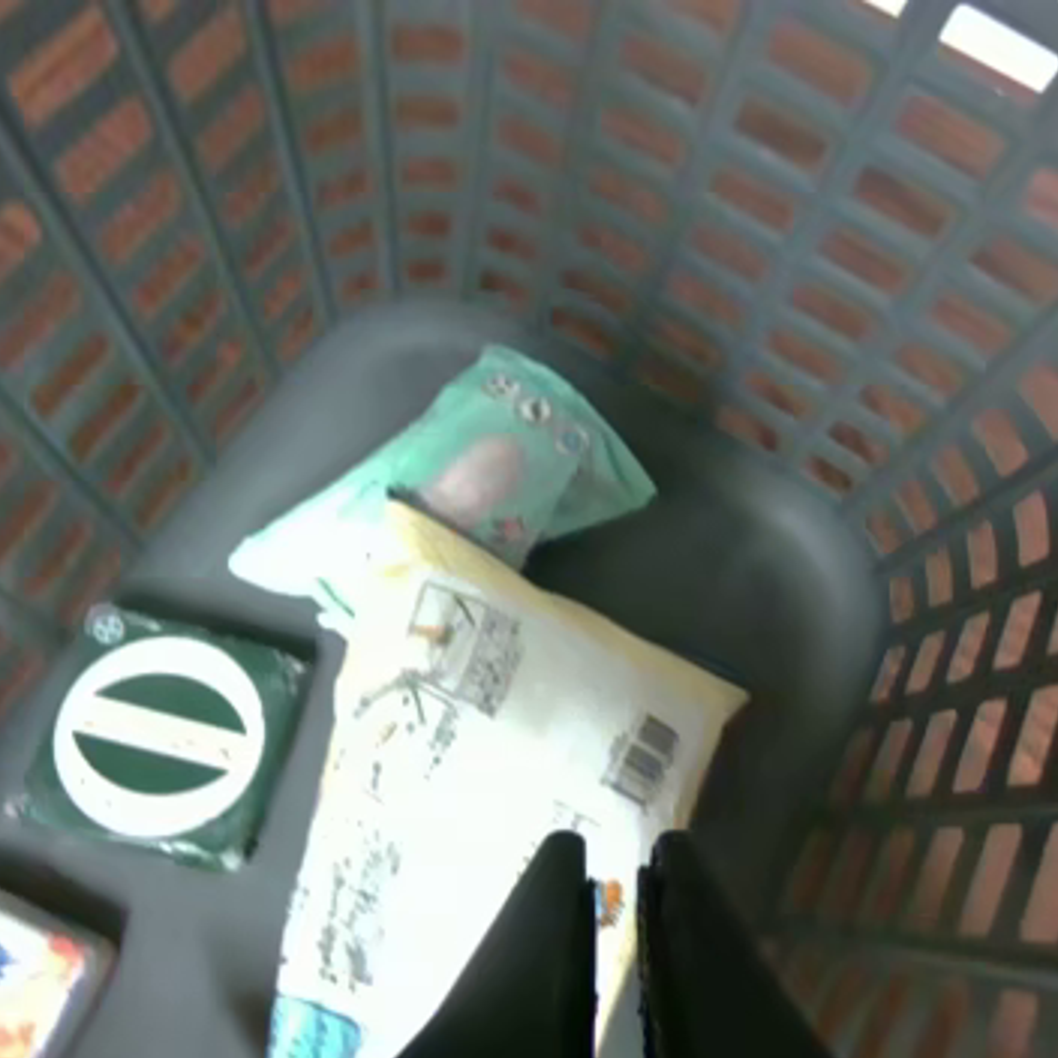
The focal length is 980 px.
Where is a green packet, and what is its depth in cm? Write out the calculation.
Position in the image: (163, 749)
Edges: (55, 709), (277, 767)
Apparent size = sqrt((277 - 55)^2 + (767 - 709)^2) = 229 px
Actual size: about 6.3 cm
Distance from the camera = focal length * actual size / apparent size = 980 * 6.3 / 229 = 27.0 cm
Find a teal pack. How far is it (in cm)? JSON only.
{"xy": [512, 461], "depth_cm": 32.1}
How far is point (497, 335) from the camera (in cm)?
36.4
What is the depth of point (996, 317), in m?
0.260
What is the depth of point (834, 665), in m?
0.343
